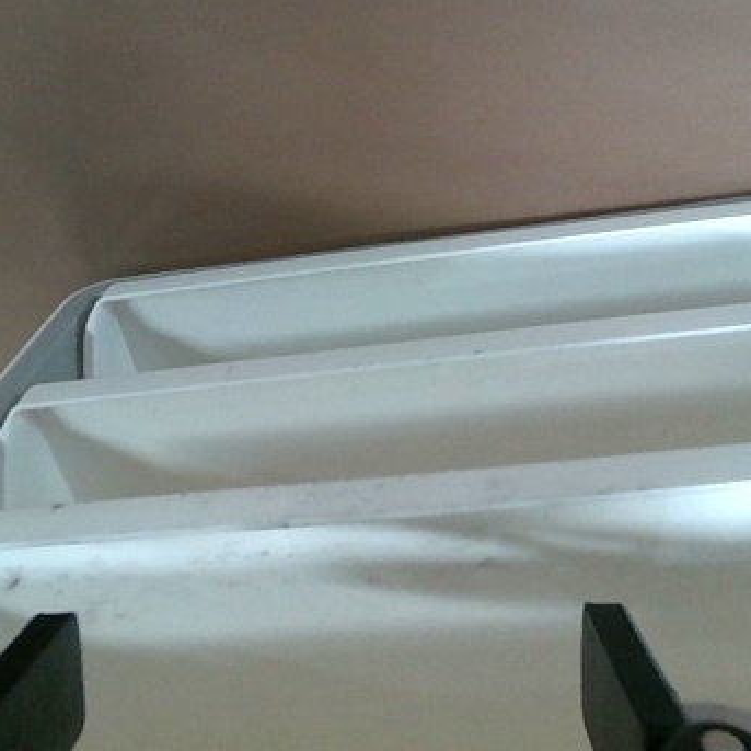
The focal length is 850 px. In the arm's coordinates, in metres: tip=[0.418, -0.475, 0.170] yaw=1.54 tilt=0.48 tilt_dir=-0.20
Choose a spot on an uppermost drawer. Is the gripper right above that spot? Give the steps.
Uppermost drawer: at (447, 572)
Spot straight below the gripper: (346, 562)
Error right in the picture ≈ 0.021 m
Error up in the picture ≈ -0.001 m
Picture right, in the arm's axes = (cos(yaw), sin(yaw)) = (cos(1.54), sin(1.54)) = (0.031, 1.000)
Picture up, in the arm's axes = (-sin(yaw), cos(yaw)) = (-1.000, 0.031)
Move = error right * picture right + error up * picture up = 0.021 * (0.031, 1.000) + (-0.001) * (-1.000, 0.031) = (0.002, 0.021) m
New position = tip + move = (0.418, -0.475) + (0.002, 0.021) = (0.420, -0.454) m
Distance to move = sqrt(0.002^2 + 0.021^2) = 0.021 m
Lined up (within 0.02 m)? 0.021 >= 0.02, so no
